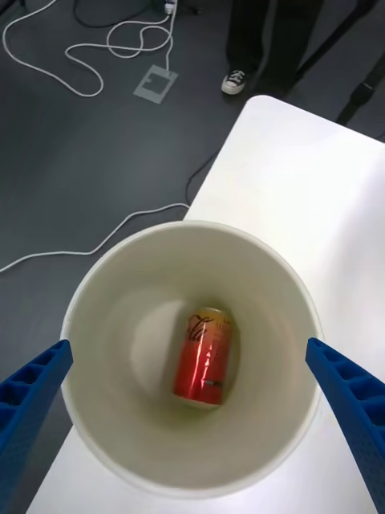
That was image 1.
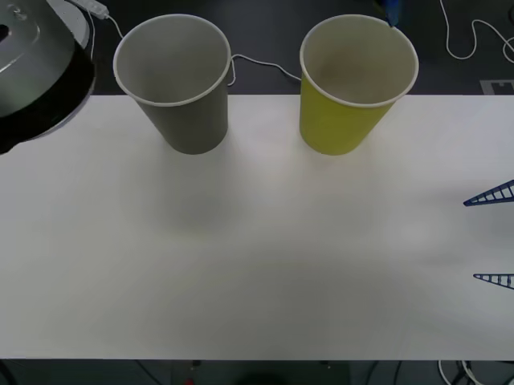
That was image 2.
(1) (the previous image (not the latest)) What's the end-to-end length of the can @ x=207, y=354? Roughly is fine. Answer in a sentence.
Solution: Judging from the image, the can @ x=207, y=354 is about 4 inches long.
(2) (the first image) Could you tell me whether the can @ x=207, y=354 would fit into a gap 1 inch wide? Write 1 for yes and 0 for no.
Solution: 0
